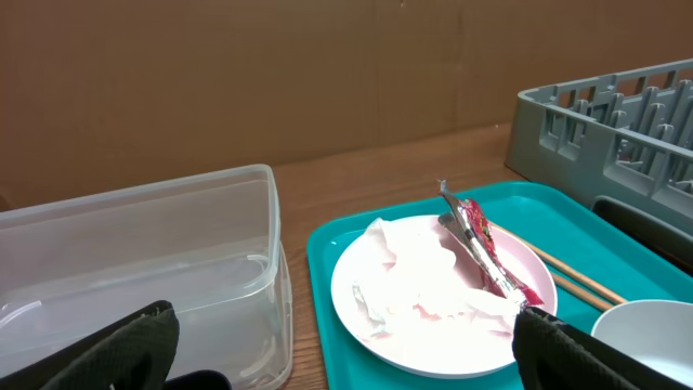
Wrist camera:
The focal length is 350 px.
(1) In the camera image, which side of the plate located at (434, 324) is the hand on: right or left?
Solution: left
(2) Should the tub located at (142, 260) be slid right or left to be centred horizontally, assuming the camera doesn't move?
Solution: right
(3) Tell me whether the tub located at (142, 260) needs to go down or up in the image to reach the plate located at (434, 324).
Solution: down
